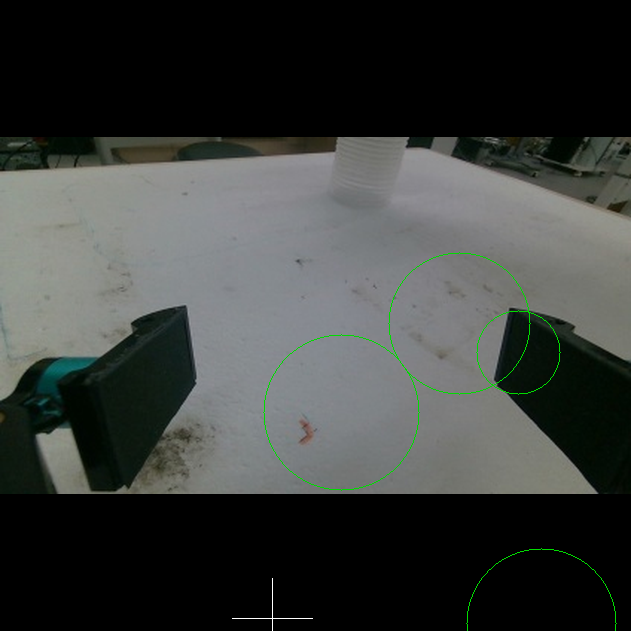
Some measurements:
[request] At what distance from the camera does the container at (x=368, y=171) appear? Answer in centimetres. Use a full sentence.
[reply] The range from the camera to the container at (x=368, y=171) is 32.0 cm.
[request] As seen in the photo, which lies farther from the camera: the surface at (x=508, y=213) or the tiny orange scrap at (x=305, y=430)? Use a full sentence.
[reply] Given the surface at (x=508, y=213) and the tiny orange scrap at (x=305, y=430), the farther one from the lens is the surface at (x=508, y=213).
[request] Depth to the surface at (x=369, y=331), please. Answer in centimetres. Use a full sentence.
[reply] The z-distance from the camera to the surface at (x=369, y=331) is 19.3 cm.
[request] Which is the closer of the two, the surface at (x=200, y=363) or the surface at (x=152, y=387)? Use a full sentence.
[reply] Looking at the surface at (x=200, y=363) and the surface at (x=152, y=387), what sits nearer the lens is the surface at (x=152, y=387).
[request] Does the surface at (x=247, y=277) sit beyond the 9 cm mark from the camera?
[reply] yep
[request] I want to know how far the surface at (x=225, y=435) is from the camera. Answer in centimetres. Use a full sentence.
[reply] The z-distance from the camera to the surface at (x=225, y=435) is 13.1 cm.
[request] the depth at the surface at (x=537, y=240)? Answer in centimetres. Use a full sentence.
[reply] The depth at the surface at (x=537, y=240) is 34.4 cm.
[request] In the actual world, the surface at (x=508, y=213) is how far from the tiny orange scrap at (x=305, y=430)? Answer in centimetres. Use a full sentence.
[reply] distance from the surface at (x=508, y=213) to the tiny orange scrap at (x=305, y=430) is roughly 39.7 cm
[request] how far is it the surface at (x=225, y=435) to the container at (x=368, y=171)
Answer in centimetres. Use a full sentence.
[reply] The surface at (x=225, y=435) and the container at (x=368, y=171) are 28.3 cm apart.
